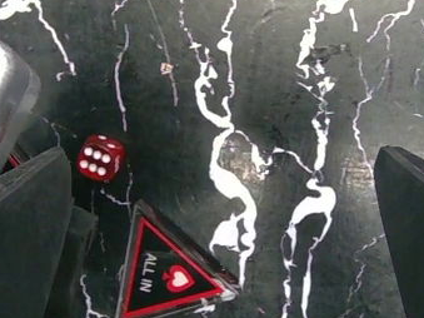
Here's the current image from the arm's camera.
the die located at (100, 158) - width: 22 millimetres
distance from the die located at (100, 158) to the triangle located at (170, 270): 69 millimetres
estimated depth of the triangle located at (170, 270): 277 millimetres
